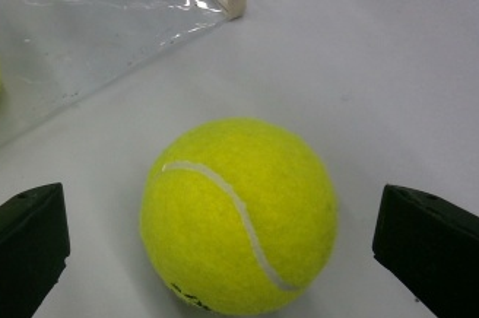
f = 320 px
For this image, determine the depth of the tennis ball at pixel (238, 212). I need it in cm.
That's 8.3 centimeters.

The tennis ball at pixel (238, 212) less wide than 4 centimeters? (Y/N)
N

